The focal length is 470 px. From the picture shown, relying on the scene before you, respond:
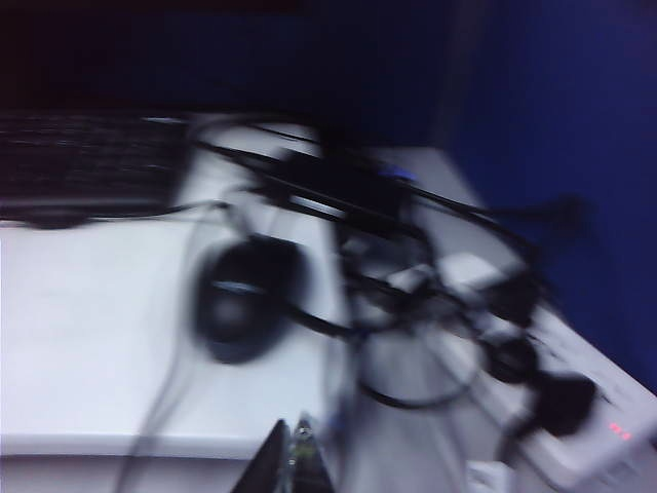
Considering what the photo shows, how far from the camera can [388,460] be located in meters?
0.256

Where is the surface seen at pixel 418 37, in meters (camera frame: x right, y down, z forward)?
(0.103, -0.254, 0.575)

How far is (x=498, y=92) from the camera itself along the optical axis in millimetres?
503

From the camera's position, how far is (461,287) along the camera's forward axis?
1.157ft

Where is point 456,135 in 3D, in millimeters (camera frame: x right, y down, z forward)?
(158, -142, 605)

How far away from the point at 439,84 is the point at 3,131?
1.610 ft

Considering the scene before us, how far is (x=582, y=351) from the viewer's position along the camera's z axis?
0.318 metres

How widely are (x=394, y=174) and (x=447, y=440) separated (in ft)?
1.225

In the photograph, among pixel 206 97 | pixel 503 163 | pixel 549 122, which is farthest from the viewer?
pixel 206 97

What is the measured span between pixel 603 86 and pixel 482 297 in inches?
7.19

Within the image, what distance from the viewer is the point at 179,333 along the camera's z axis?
280 millimetres

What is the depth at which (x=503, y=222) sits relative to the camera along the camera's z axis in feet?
1.575

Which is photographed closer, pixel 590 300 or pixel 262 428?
pixel 262 428

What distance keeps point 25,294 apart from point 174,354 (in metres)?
0.118

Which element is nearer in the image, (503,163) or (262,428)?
(262,428)

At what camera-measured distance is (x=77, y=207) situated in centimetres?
36.8

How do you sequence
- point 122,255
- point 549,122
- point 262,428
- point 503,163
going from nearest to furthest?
1. point 262,428
2. point 122,255
3. point 549,122
4. point 503,163

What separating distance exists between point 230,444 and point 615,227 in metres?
0.297

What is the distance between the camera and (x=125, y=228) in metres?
0.368

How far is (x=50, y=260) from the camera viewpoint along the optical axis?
333 mm

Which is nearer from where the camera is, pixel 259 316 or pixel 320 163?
pixel 259 316

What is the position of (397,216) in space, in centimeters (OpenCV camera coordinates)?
(5.2, -2.4, 38.5)
